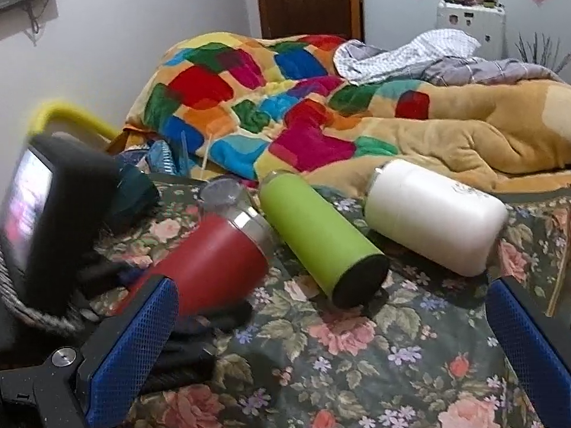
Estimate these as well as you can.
Drag the woven floral cloth at (x=384, y=420) horizontally toward the nearest side edge of the frame. Which of its sides is at the front, left or right?

right

If the wrist turned the camera toward the woven floral cloth at (x=384, y=420), would it be turning right or left?

right

